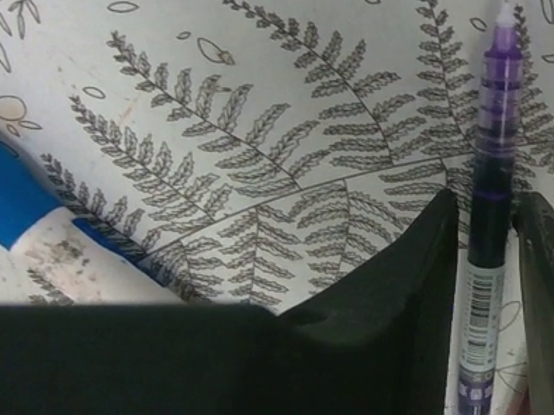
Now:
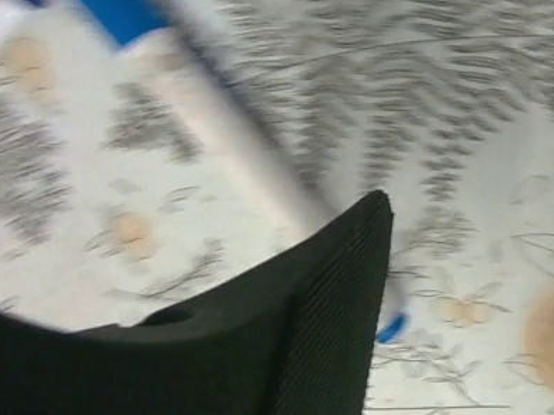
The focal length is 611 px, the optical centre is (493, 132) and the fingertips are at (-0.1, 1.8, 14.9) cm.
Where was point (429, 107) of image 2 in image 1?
[371, 246]
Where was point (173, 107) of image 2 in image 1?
[81, 297]
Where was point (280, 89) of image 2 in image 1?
[205, 249]
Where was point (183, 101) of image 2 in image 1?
[88, 289]
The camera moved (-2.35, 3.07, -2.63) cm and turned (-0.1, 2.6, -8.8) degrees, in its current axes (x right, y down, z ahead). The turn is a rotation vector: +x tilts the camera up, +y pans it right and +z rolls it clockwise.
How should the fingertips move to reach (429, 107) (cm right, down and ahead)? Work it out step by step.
Same point in image 1: (371, 246)
Lens distortion: small
With the camera's turn undone = (371, 246) rotated by (0.1, -2.6, 8.8) degrees = (326, 224)
Disparity in y = 224 − 107 = 117 px
Pixels from centre = 224 − 132 = 92 px
Depth = (focal length × move down − pixels from centre × move ahead) ÷ disparity = (611 × 3.07 − 92 × (-2.63)) ÷ 117 = (1875.77 − (-241.96)) ÷ 117 = 2117.73 ÷ 117 = 18.1 cm
Right of the camera = (x − centre x) × depth ÷ focal length = (429 − 493) × 18.1 ÷ 611 = -1.9 cm
Down from the camera = (y − centre y) × depth ÷ focal length = (107 − 132) × 18.1 ÷ 611 = -0.7 cm
Offset = (right, down, depth) − fingertips = (-1.9, -0.7, 18.1) − (-0.1, 1.8, 14.9) = (-1.8, -2.5, 3.2) cm
Between the fingers? no
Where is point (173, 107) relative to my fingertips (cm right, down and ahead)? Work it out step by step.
Same point in image 1: (81, 297)
Lens distortion: small
With the camera's turn undone = (81, 297) rotated by (0.1, -2.6, 8.8) degrees = (18, 232)
Disparity in x = 18 − 173 = -155 px
Pixels from centre = 18 − 493 = -475 px
Depth = (focal length × move right − pixels from centre × move ahead) ÷ disparity = (611 × (-2.35) − (-475) × (-2.63)) ÷ (-155) = (-1435.85 − 1249.25) ÷ (-155) = -2685.1 ÷ (-155) = 17.3 cm
Right of the camera = (x − centre x) × depth ÷ focal length = (173 − 493) × 17.3 ÷ 611 = -9.1 cm
Down from the camera = (y − centre y) × depth ÷ focal length = (107 − 132) × 17.3 ÷ 611 = -0.7 cm
Offset = (right, down, depth) − fingertips = (-9.1, -0.7, 17.3) − (-0.1, 1.8, 14.9) = (-9.0, -2.5, 2.4) cm
Between the fingers? no
